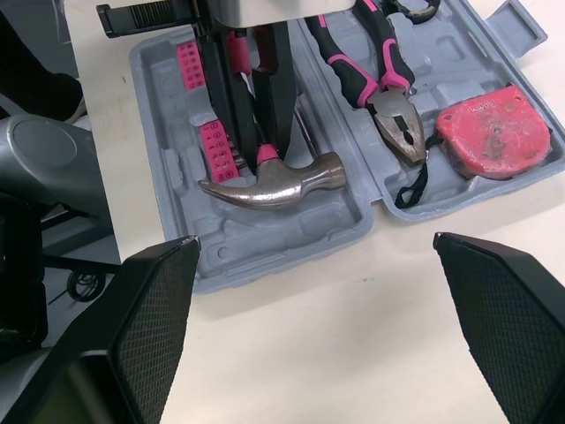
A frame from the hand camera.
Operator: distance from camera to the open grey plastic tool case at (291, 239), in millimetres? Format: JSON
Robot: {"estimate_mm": 210}
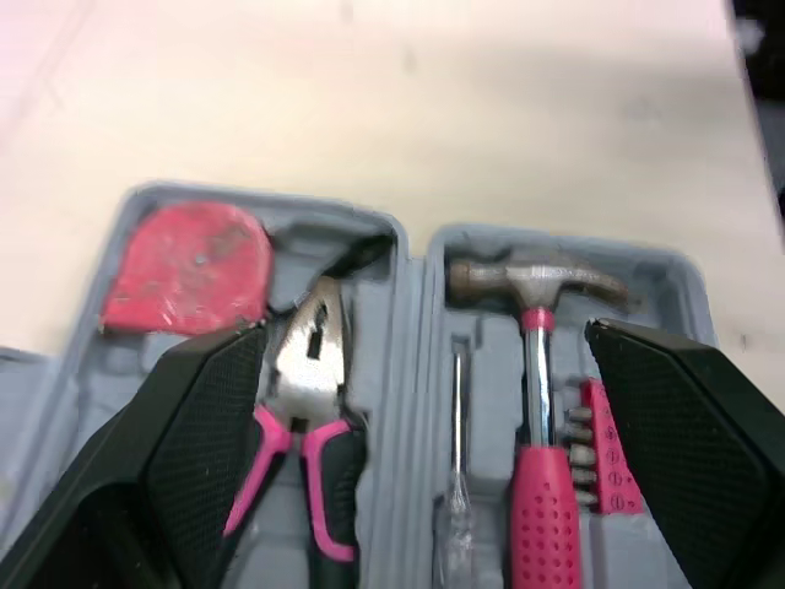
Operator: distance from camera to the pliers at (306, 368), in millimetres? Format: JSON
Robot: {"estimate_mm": 176}
